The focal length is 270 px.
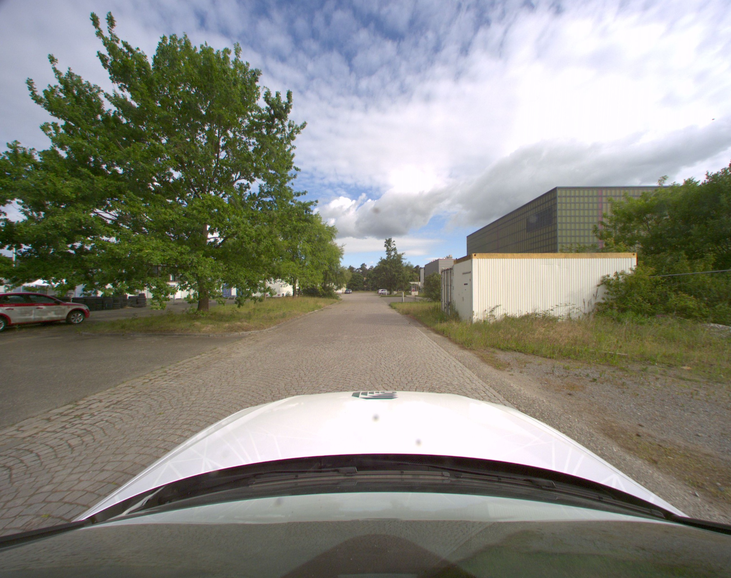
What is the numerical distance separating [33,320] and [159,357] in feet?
31.6

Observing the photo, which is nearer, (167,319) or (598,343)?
(598,343)

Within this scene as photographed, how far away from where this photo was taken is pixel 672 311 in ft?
29.5

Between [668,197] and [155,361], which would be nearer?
[155,361]

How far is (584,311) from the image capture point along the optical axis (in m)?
10.0

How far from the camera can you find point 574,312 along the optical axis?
10.1 m

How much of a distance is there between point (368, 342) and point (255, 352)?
2944mm

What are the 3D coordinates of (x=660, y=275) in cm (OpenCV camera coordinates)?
(968, -40, 915)

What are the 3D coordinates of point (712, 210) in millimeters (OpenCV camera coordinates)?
(14665, -3246, 11738)

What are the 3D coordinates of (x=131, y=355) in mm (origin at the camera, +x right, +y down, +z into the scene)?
(-5569, 1560, 6363)

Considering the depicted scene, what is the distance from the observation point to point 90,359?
601 centimetres

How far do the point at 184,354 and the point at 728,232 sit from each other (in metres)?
19.2

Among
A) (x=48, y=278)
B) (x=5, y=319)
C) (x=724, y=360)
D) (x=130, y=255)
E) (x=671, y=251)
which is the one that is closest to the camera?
(x=724, y=360)

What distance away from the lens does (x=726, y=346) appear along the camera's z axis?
250 inches

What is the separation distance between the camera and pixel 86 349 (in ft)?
23.1

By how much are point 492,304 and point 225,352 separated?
8.93 meters

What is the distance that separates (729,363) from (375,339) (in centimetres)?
705

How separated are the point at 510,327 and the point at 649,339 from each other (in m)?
3.32

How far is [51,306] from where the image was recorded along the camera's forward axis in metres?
11.4

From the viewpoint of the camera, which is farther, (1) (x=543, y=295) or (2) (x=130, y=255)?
(1) (x=543, y=295)

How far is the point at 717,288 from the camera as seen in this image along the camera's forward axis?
900cm

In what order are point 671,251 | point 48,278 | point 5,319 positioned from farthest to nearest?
point 671,251
point 5,319
point 48,278

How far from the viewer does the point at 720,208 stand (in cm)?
1068
